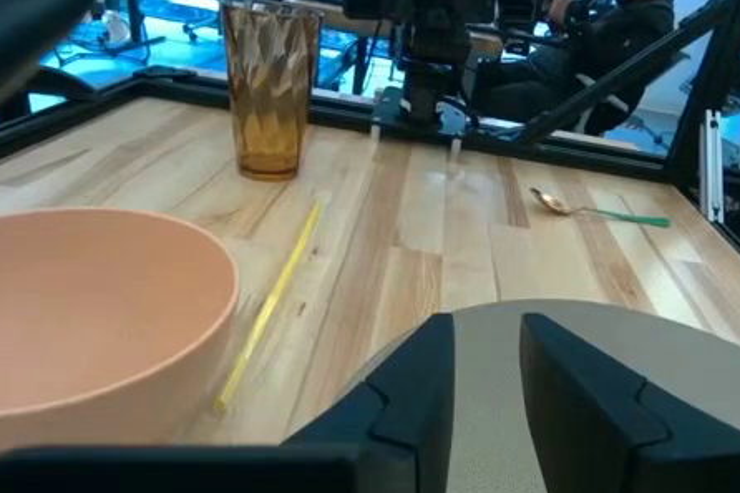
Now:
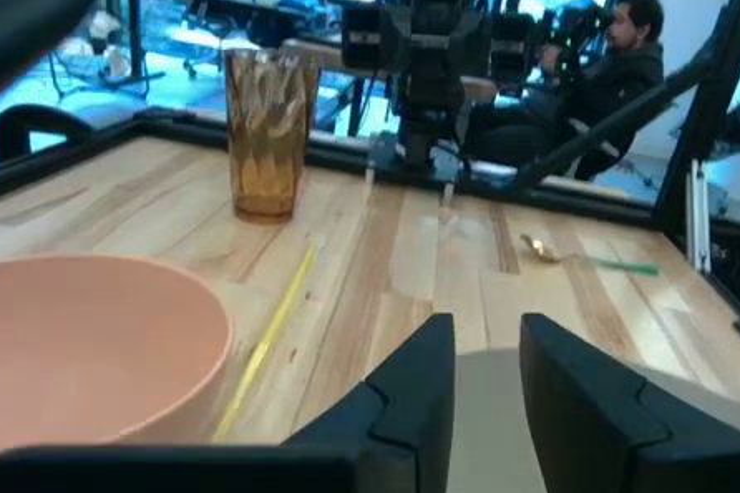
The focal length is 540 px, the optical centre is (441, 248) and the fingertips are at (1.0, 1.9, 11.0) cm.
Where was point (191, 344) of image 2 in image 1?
[195, 297]
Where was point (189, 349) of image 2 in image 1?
[193, 302]
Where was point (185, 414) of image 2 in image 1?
[190, 364]
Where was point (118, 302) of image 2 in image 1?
[124, 256]
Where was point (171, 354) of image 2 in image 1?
[178, 308]
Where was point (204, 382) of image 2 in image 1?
[207, 335]
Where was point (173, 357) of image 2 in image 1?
[180, 311]
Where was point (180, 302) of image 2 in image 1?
[185, 256]
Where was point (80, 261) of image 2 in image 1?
[88, 215]
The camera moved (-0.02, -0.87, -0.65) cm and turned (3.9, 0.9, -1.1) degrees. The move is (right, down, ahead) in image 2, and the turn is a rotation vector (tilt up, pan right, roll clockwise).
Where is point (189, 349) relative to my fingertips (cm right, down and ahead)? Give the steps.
In image 1: (193, 302)
Lens distortion: small
Without the rotation = (193, 302) rotated by (-3.9, -0.9, 1.1) degrees = (179, 335)
Shift in y = 335 - 349 = -14 px
Pixels from centre = 335 - 248 = 87 px
Depth = (focal length * move down - pixels from centre * move ahead) / shift = (540 * (-0.87) - 87 * (-0.65)) / (-14) = (-469.8 - (-56.55)) / (-14) = -413.25 / (-14) = 29.5 cm
Right of the camera: about -13.9 cm
Down from the camera: about 5.6 cm
Offset = (right, down, depth) - fingertips = (-13.9, 5.6, 29.5) - (1.0, 1.9, 11.0) = (-14.9, 3.7, 18.5) cm
Between the fingers? no
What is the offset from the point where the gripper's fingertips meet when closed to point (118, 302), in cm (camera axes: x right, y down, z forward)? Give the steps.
In image 1: (124, 256)
Lens distortion: small
Without the rotation = (124, 256) rotated by (-3.9, -0.9, 1.1) degrees = (111, 287)
Shift in y = 287 - 302 = -15 px
Pixels from centre = 287 - 248 = 39 px
Depth = (focal length * move down - pixels from centre * move ahead) / shift = (540 * (-0.87) - 39 * (-0.65)) / (-15) = (-469.8 - (-25.35)) / (-15) = -444.45 / (-15) = 29.6 cm
Right of the camera: about -17.9 cm
Down from the camera: about 3.1 cm
Offset = (right, down, depth) - fingertips = (-17.9, 3.1, 29.6) - (1.0, 1.9, 11.0) = (-18.9, 1.2, 18.6) cm
Between the fingers? no
